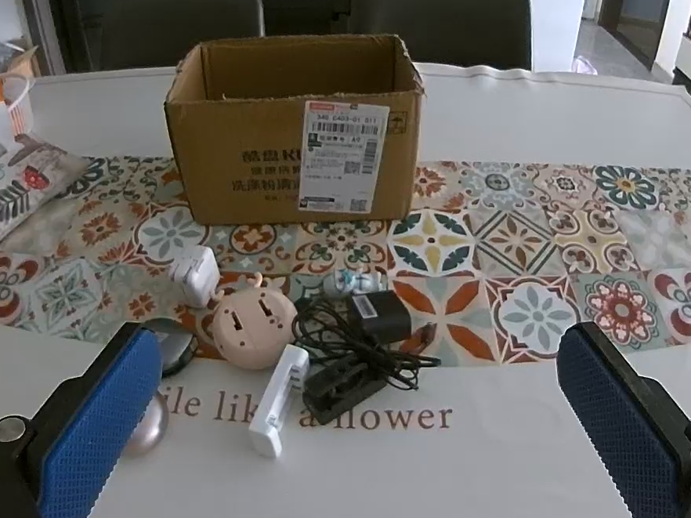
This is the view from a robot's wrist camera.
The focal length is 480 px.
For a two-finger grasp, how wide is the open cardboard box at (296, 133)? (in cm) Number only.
23.8
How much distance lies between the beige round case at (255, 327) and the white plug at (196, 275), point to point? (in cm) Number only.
7.4
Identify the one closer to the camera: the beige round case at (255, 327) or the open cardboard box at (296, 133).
beige round case
